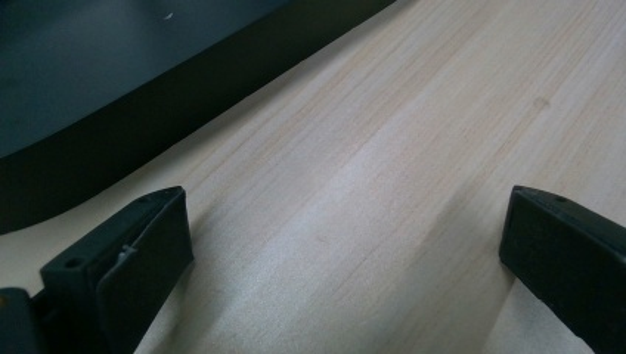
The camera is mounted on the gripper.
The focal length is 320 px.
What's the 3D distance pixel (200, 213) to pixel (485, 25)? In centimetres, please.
14.5cm.

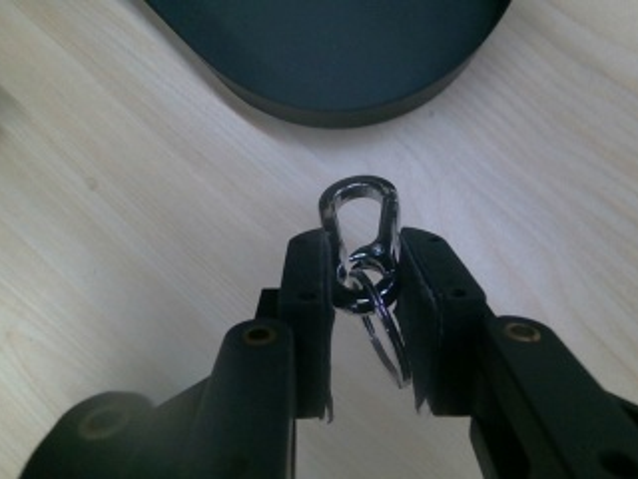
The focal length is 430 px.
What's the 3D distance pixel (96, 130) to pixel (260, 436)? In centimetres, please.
20.0cm.

